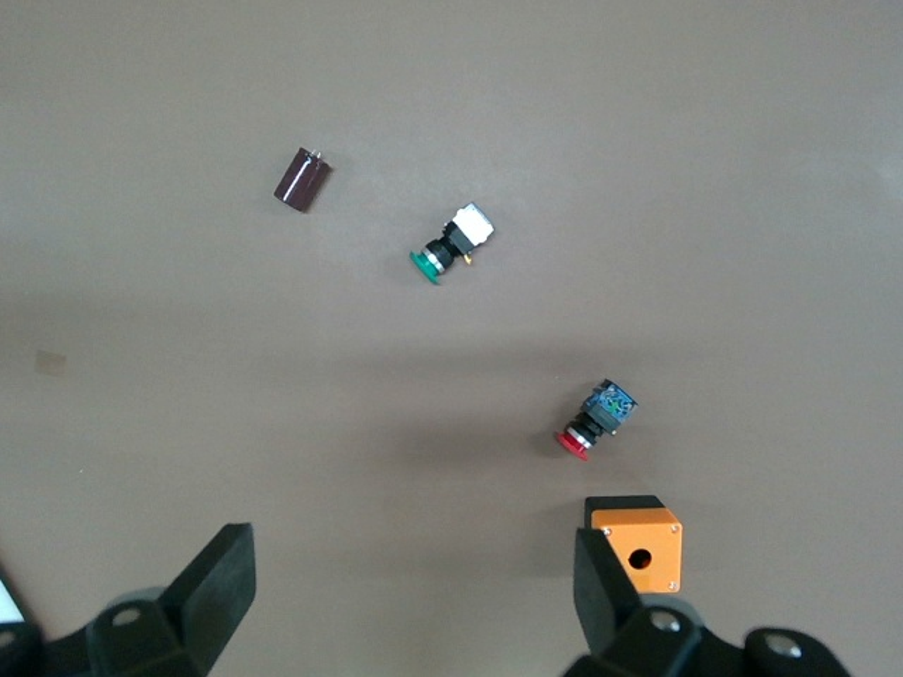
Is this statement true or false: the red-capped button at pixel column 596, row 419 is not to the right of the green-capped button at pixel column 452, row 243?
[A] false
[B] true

A

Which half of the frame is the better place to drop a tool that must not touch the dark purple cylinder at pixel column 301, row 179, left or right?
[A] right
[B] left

A

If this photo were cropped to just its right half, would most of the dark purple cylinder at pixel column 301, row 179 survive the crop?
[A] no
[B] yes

A

